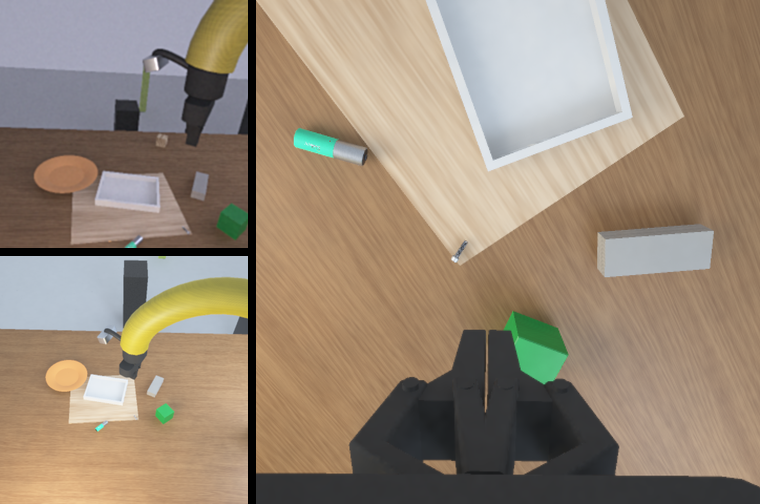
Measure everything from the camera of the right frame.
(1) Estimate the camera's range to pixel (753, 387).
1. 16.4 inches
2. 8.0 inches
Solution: 1
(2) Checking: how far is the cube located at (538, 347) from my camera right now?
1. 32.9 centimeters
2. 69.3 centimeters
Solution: 1
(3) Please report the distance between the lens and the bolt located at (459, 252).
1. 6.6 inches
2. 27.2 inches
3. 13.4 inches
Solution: 3
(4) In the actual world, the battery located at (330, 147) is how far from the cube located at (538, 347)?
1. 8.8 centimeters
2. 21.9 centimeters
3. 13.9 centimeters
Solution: 2
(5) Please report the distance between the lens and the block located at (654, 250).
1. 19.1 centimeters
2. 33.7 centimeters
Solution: 2
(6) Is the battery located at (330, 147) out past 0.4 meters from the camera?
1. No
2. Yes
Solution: 1
